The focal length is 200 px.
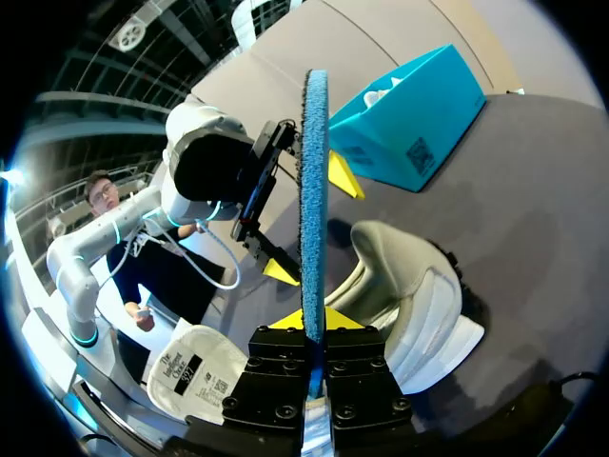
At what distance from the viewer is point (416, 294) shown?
0.279 feet

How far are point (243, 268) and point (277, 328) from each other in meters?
0.749

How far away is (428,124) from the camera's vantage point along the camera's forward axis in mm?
229

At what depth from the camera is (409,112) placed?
0.218 metres

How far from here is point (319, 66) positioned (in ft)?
4.113

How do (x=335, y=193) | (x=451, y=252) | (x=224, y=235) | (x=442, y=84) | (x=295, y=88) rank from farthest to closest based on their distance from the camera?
(x=224, y=235) > (x=295, y=88) > (x=335, y=193) > (x=442, y=84) > (x=451, y=252)

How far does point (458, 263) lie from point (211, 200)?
0.828ft

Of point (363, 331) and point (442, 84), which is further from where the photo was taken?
point (442, 84)

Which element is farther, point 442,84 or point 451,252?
point 442,84

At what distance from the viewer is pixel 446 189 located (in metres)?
0.225

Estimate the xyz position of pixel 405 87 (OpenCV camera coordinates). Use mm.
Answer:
(121, -203, 202)

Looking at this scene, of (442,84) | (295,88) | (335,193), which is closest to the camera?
(442,84)

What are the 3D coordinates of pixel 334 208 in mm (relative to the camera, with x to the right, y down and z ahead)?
(37, -58, 456)

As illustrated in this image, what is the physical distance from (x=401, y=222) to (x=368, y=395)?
24.5 cm

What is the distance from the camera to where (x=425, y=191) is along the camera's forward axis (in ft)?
0.846

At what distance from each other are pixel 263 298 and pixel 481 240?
1.457 feet

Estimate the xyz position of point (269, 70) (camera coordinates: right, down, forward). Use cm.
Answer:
(-40.9, -137.9, 124.2)

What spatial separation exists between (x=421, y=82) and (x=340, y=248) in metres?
0.305

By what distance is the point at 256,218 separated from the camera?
21.3 cm

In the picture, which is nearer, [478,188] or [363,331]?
[363,331]

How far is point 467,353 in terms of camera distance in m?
0.097

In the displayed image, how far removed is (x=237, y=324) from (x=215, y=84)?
1675 mm

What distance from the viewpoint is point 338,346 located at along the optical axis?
0.235 ft
